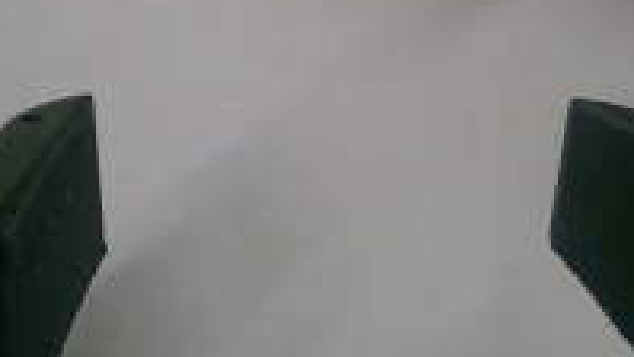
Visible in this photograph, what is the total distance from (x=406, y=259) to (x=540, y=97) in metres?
0.087

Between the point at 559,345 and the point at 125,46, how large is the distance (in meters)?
0.127

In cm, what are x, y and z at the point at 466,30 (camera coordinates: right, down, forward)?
(4.8, -4.8, 22.6)

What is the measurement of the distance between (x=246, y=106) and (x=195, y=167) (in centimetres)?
2.4

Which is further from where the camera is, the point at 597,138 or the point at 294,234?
the point at 294,234

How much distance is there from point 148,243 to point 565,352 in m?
0.104

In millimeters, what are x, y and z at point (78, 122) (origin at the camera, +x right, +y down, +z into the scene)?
(-31, -7, 86)

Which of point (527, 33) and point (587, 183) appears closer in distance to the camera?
point (587, 183)

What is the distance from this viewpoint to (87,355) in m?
0.125

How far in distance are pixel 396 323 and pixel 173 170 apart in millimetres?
60

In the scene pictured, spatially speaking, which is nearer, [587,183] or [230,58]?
[587,183]

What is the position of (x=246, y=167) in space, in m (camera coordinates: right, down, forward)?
(-0.017, -0.003, 0.161)

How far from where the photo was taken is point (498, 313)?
6.75 inches

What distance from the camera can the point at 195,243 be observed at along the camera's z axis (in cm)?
14.6

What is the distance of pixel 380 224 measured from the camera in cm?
17.0

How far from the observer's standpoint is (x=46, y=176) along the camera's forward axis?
74mm

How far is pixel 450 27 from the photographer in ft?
0.732

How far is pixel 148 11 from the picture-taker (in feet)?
0.566

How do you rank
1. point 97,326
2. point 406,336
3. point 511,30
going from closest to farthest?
1. point 97,326
2. point 406,336
3. point 511,30

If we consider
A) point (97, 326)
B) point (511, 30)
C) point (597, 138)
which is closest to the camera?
point (597, 138)

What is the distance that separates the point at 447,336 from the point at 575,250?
65 mm

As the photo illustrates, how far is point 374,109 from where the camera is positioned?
0.189m

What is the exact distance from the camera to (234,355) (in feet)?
0.450
